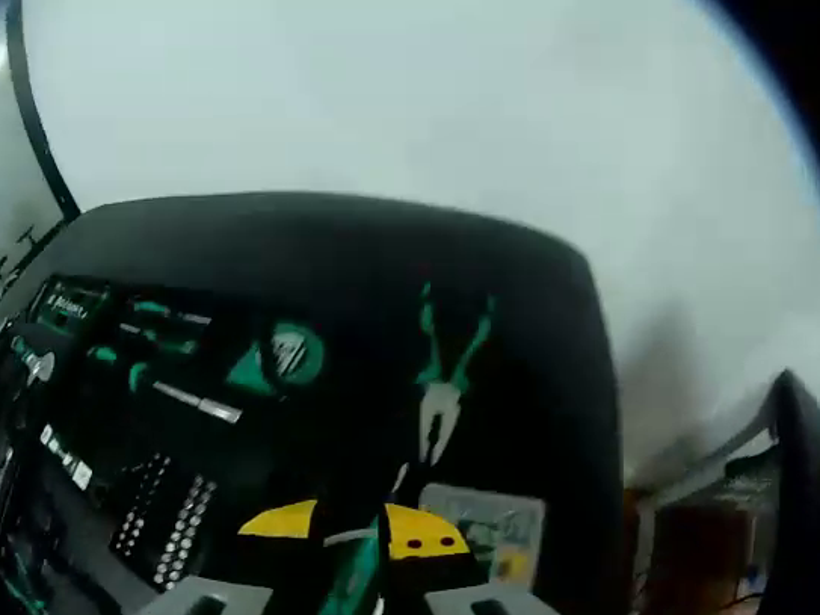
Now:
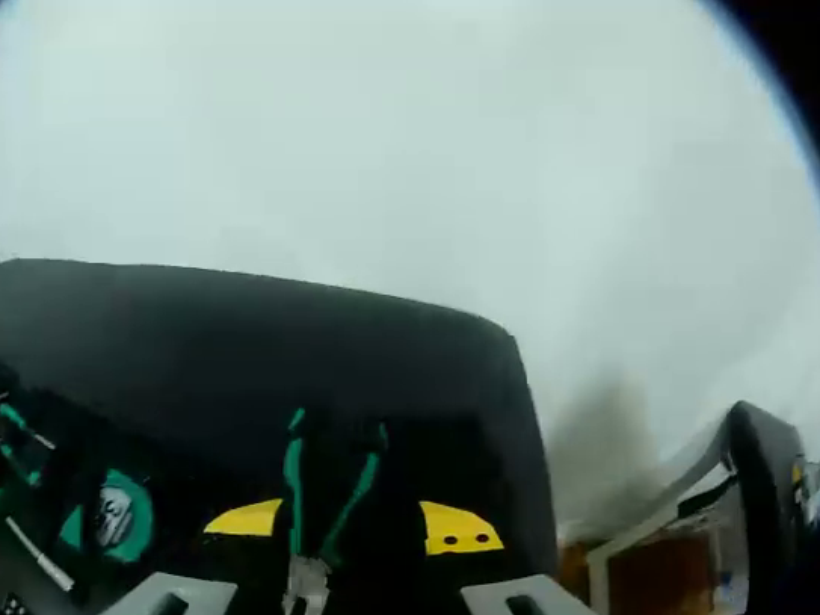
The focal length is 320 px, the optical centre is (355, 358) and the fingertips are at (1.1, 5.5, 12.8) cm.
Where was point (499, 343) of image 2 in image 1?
[574, 266]
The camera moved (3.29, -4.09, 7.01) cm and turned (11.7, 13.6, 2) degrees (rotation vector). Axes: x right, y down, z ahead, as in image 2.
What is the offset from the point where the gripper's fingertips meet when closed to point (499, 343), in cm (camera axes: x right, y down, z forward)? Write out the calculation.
In image 1: (574, 266)
Lens distortion: too large to triangulate
Estimated depth ≈ 29.3 cm
Right of the camera ≈ 14.2 cm
Down from the camera ≈ -1.4 cm
Offset = (right, down, depth) − fingertips = (14.2, -1.4, 29.3) − (1.1, 5.5, 12.8) = (13.1, -6.9, 16.5) cm
Would the fingertips close on that exact spot? no
